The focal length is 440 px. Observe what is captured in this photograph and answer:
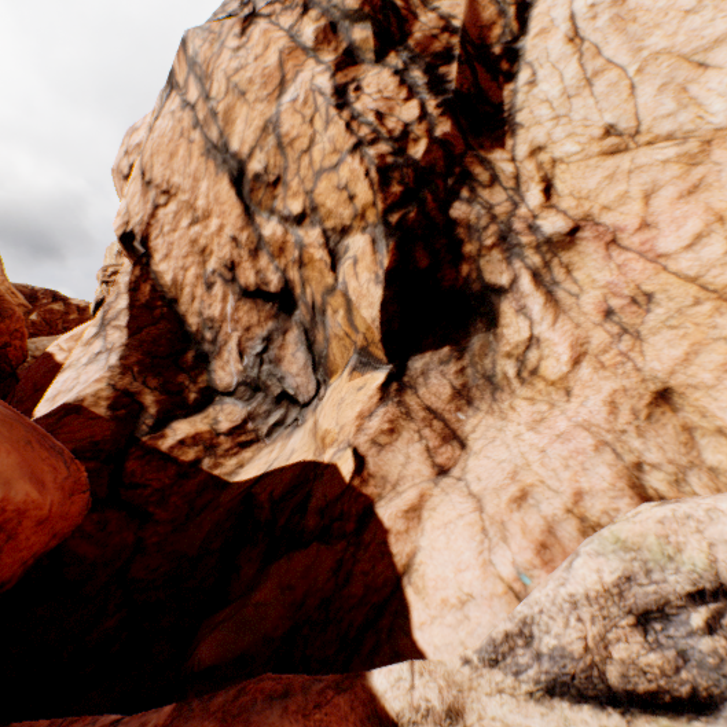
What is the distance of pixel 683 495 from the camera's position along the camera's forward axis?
22.9 ft

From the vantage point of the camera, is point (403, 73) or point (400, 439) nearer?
point (400, 439)

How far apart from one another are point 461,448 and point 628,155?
8223mm

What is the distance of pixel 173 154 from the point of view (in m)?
16.6

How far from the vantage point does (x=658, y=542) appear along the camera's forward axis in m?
4.47

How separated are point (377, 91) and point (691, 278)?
9243mm

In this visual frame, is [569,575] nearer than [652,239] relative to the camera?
Yes

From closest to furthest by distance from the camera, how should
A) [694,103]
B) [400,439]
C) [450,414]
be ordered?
1. [400,439]
2. [450,414]
3. [694,103]

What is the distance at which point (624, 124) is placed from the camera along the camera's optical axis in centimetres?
1130

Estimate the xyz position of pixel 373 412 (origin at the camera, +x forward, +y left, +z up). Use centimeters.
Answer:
(998, -21, -114)

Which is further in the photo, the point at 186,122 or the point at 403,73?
the point at 186,122

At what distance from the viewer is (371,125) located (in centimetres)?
1184

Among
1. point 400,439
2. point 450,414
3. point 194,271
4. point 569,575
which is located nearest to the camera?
point 569,575

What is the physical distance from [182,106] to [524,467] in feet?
56.8

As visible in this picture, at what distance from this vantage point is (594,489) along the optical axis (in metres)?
7.19

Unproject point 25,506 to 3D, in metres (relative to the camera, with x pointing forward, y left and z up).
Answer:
(5.98, 4.71, -2.00)

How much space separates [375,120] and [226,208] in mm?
6011

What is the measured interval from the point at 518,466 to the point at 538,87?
10.7 meters

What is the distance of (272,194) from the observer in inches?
539

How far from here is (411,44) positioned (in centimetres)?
1327

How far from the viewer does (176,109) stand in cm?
1683

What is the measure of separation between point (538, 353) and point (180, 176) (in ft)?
46.6

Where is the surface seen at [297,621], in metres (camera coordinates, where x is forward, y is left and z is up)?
(6.80, 1.05, -4.09)
